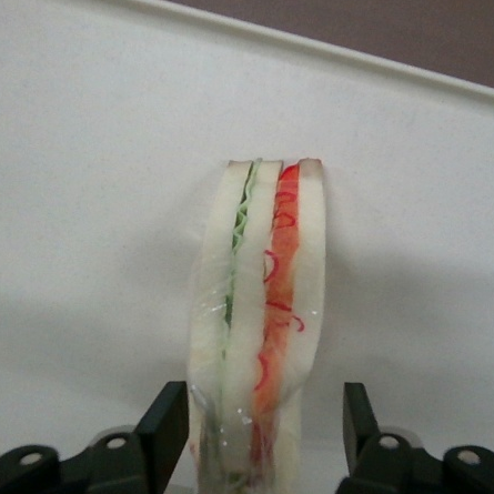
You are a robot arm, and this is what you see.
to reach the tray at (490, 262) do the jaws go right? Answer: yes
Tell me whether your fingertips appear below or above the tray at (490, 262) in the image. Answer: The fingertips appear below the tray at (490, 262) in the image.
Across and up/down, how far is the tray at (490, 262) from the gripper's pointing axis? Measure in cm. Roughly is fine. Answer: Move 11 centimeters right and 4 centimeters up.
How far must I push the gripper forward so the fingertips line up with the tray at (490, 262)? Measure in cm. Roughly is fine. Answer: Around 7 centimeters forward.
